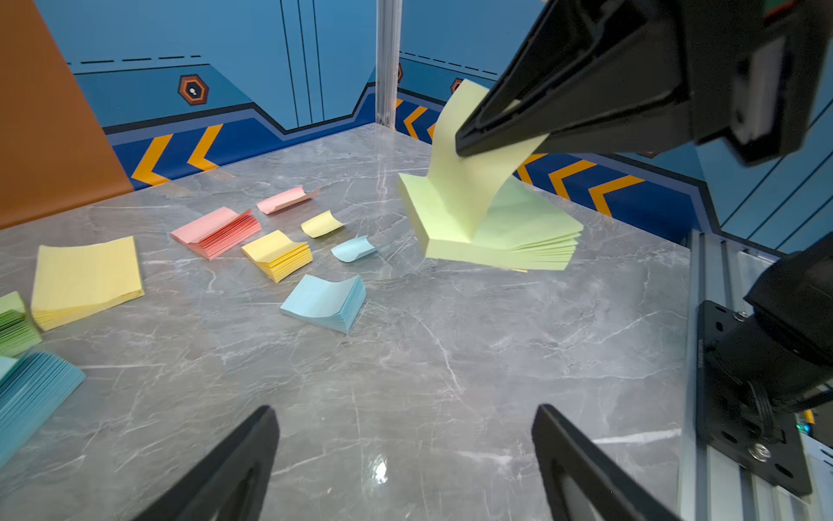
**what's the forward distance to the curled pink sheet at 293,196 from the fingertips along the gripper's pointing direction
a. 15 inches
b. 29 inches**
a.

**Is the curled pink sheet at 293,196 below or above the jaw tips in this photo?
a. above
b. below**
a.

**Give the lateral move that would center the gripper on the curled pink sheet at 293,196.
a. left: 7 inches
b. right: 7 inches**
a.

